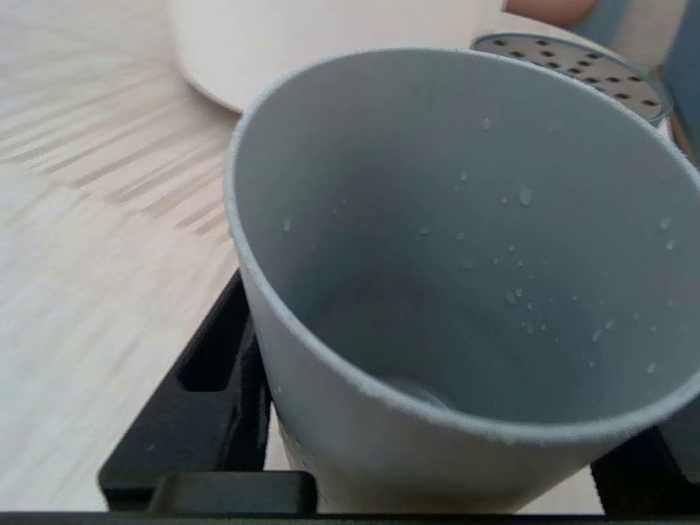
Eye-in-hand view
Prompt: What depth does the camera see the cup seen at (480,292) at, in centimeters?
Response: That's 13.1 centimeters.

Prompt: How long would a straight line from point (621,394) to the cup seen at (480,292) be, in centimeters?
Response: I get 5.4 centimeters.

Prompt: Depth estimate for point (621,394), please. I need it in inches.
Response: Maybe 3.1 inches.

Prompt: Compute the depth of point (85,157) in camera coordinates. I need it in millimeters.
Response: I'd say 293 millimeters.

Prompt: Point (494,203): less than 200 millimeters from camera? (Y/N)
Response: Y

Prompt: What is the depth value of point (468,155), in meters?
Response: Looks like 0.113 meters.

